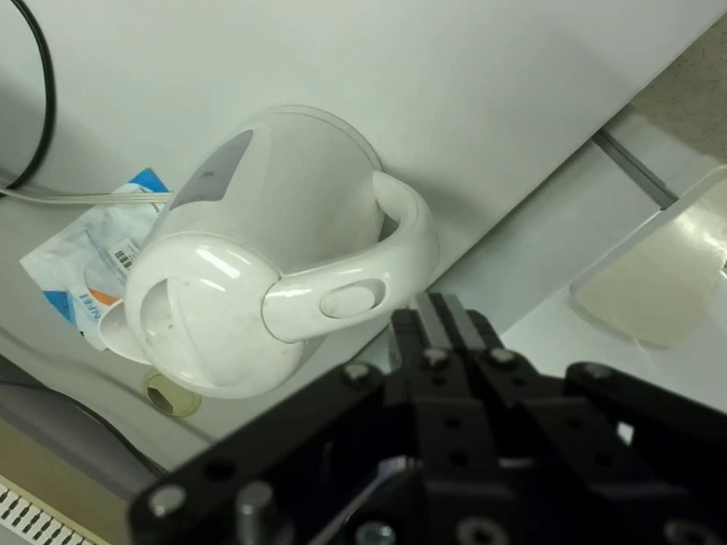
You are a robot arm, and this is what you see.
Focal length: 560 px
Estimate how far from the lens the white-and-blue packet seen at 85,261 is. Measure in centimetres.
Roughly 58.1 centimetres
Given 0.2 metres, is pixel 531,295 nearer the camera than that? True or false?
False
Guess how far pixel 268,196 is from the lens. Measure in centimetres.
Roughly 33.1 centimetres
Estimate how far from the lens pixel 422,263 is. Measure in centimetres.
Roughly 29.9 centimetres
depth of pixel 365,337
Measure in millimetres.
Roughly 563 millimetres
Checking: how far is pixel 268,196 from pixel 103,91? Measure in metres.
Roughly 0.275 metres
